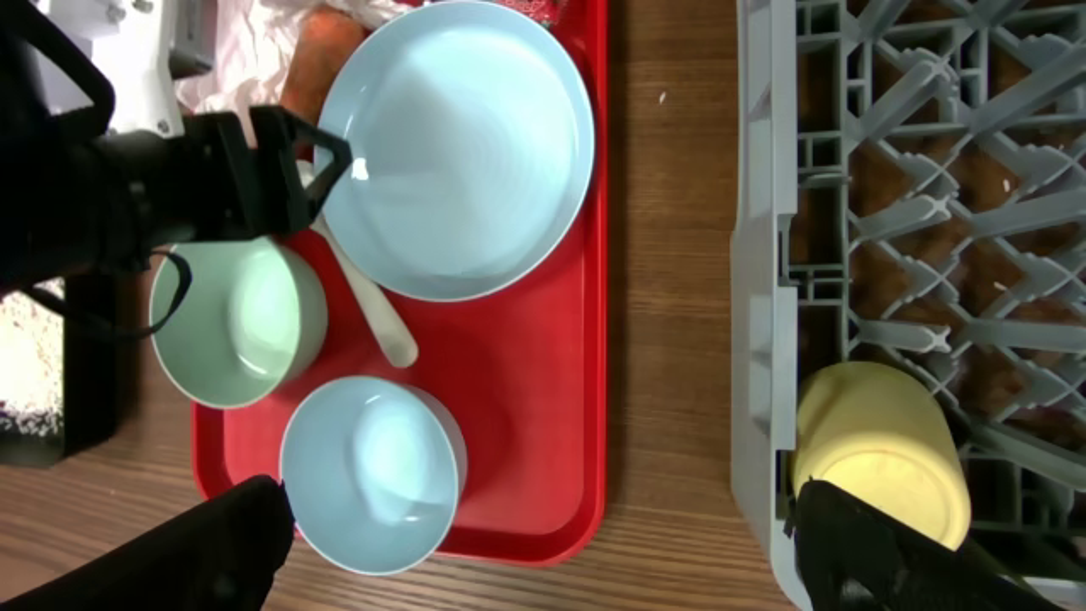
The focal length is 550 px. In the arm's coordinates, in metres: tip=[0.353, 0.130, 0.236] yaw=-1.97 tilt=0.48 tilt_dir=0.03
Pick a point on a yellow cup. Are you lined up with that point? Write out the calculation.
Yellow cup: at (876, 443)
Where the gripper would land: (626, 364)
Offset right in the picture ≈ 0.100 m
Offset up in the picture ≈ -0.015 m
Picture right, in the arm's axes = (cos(yaw), sin(yaw)) = (cos(-1.97), sin(-1.97)) = (-0.389, -0.921)
Picture up, in the arm's axes = (-sin(yaw), cos(yaw)) = (0.921, -0.389)
Move = offset right × picture right + offset up × picture up = 0.100 × (-0.389, -0.921) + (-0.015) × (0.921, -0.389) = (-0.053, -0.086) m
Target = tip + move = (0.353, 0.130) + (-0.053, -0.086) = (0.300, 0.044) m
Length of the move = √((-0.053)² + (-0.086)²) = 0.101 m
Lined up (within 0.02 m)? 0.101 ≥ 0.02, so no
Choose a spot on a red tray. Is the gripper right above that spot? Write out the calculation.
Red tray: at (511, 365)
Where the gripper would land: (626, 364)
Offset right in the picture ≈ -0.073 m
Offset up in the picture ≈ -0.002 m
Picture right, in the arm's axes = (cos(yaw), sin(yaw)) = (cos(-1.97), sin(-1.97)) = (-0.389, -0.921)
Picture up, in the arm's axes = (-sin(yaw), cos(yaw)) = (0.921, -0.389)
Move = offset right × picture right + offset up × picture up = -0.073 × (-0.389, -0.921) + (-0.002) × (0.921, -0.389) = (0.027, 0.068) m
Target = tip + move = (0.353, 0.130) + (0.027, 0.068) = (0.380, 0.198) m
Length of the move = √(0.027² + 0.068²) = 0.073 m
Lined up (within 0.02 m)? 0.073 ≥ 0.02, so no
